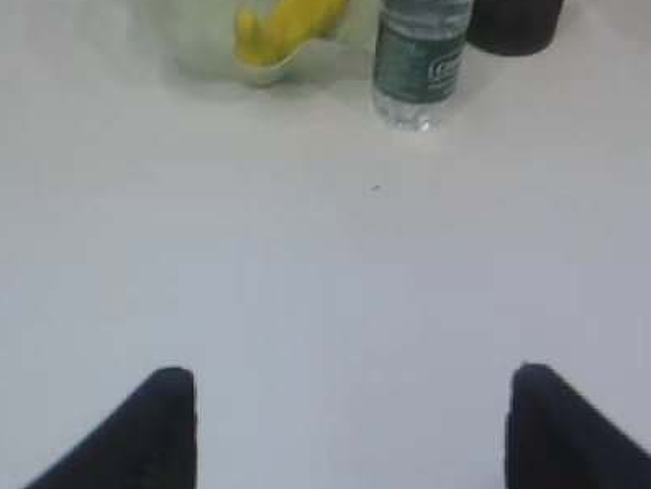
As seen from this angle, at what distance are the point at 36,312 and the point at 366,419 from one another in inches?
7.67

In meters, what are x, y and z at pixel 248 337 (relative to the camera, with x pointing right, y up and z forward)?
(-0.043, -0.052, 0.455)

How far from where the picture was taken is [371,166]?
1.785ft

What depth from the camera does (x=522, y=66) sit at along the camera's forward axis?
619 mm

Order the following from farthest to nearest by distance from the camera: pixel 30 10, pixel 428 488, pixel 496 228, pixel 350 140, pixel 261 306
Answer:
pixel 30 10 → pixel 350 140 → pixel 496 228 → pixel 261 306 → pixel 428 488

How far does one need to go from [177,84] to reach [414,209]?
0.668 feet

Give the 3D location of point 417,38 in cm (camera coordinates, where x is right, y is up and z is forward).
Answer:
(5.8, 13.0, 50.5)

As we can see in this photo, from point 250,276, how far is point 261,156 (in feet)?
0.332

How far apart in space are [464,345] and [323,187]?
5.65 inches

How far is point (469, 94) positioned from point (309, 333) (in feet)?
0.796

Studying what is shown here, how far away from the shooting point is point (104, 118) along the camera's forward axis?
1.852ft

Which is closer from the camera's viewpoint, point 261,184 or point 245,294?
point 245,294

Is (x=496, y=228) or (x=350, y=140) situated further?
(x=350, y=140)

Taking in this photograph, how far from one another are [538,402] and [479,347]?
0.360 m

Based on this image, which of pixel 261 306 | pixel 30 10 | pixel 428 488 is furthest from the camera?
pixel 30 10

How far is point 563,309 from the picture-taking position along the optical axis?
1.556ft

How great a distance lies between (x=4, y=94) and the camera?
57.7 cm

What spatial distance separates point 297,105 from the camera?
0.581 metres

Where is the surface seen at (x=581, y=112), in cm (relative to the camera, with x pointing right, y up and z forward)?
(18.8, 9.7, 58.7)

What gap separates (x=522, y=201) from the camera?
528 mm

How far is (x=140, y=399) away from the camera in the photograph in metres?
0.107

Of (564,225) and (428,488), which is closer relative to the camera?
(428,488)

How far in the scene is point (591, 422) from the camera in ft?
0.323
